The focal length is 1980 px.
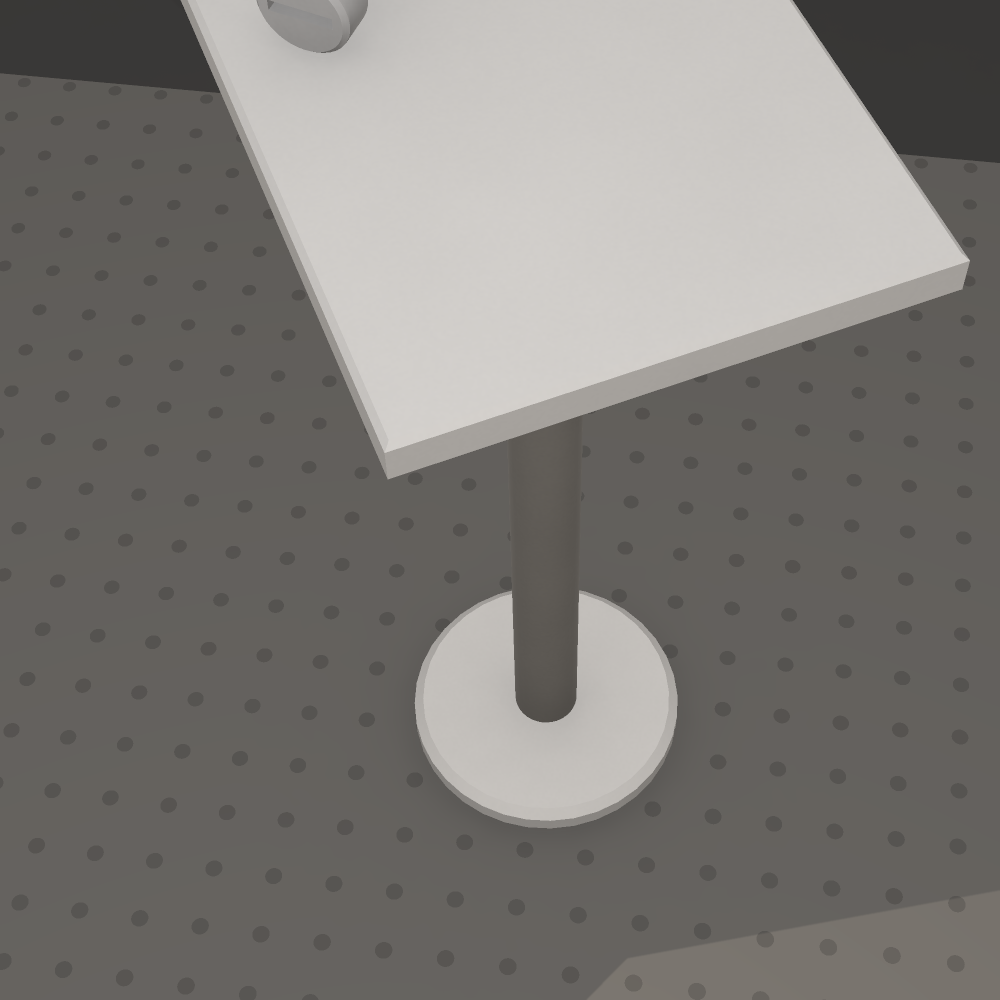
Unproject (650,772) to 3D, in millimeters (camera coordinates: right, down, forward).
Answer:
(33, 59, 429)

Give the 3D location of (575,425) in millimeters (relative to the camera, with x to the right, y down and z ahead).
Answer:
(13, -13, 344)

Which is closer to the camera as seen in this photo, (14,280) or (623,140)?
(623,140)

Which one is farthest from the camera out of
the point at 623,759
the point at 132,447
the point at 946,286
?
the point at 132,447

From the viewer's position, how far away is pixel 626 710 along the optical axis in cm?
43.5

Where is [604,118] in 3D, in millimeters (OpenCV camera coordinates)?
(15, -54, 280)

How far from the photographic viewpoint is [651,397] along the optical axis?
49.1 cm

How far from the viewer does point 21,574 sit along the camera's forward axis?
1.532 ft

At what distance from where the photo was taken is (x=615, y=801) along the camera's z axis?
1.394 feet

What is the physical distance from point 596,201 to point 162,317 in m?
0.26

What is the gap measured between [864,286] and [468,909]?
0.20 metres

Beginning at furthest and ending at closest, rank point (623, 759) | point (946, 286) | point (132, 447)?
point (132, 447) > point (623, 759) > point (946, 286)

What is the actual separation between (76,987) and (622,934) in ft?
0.38

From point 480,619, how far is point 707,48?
189 millimetres

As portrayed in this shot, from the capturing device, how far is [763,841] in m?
0.43

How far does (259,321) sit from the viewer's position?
507 millimetres

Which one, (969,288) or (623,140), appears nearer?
(623,140)

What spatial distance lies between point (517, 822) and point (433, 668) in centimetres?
4.0

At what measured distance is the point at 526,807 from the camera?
0.42 meters

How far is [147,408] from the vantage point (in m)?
0.49

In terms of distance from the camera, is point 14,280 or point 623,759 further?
point 14,280

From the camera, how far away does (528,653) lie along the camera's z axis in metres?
0.41

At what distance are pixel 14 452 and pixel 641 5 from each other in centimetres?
24.7
